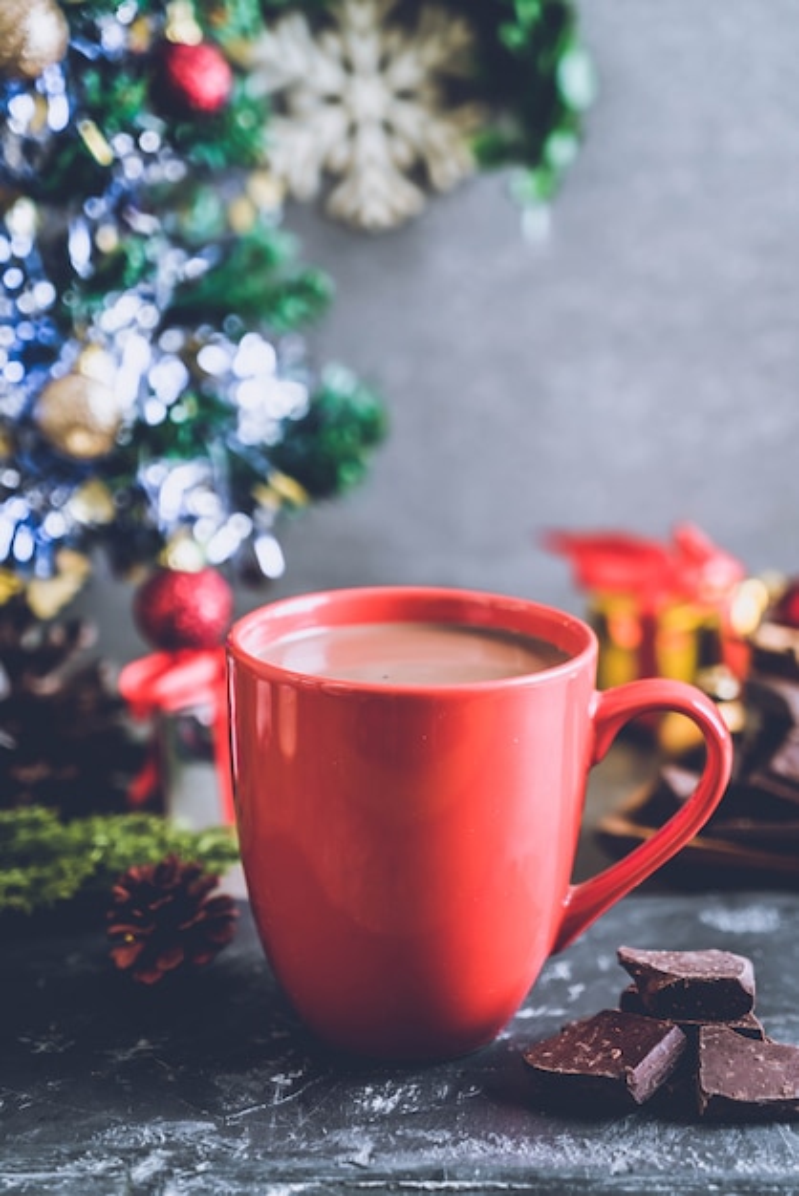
Operator: Where along the depth axis is the red bow on gift at pixel x=650, y=566, counting from the camera?
Robot: Approximately 70.0 cm.
Operator: Which has more distance from the camera: the red mug at pixel x=431, y=805 or the red bauble ornament at pixel x=184, y=608?
Robot: The red bauble ornament is further.
Operator: Estimate depth: the broken chocolate piece at pixel x=606, y=1059.
Robot: I'd estimate 45.5 cm.
Operator: What margin of depth does the gift box at pixel x=664, y=604 have over the pine cone at pixel x=167, y=919?
Robot: Roughly 17.7 cm farther from the camera.
Operator: how far away is the spot at pixel x=79, y=419 from the camera in this shot
Robot: 60.9 cm from the camera.
Operator: Distance from the red bow on gift at pixel x=650, y=566 to the red bauble ornament at pixel x=184, y=608?
Robot: About 18.3 cm apart.
Operator: does the spot at pixel x=778, y=421 sit closer to the lens than the spot at pixel x=572, y=898 does
Yes or no?
Robot: No
Operator: Is the spot at pixel x=618, y=570 more than 200 cm from where the picture was taken? Yes or no?
Robot: No
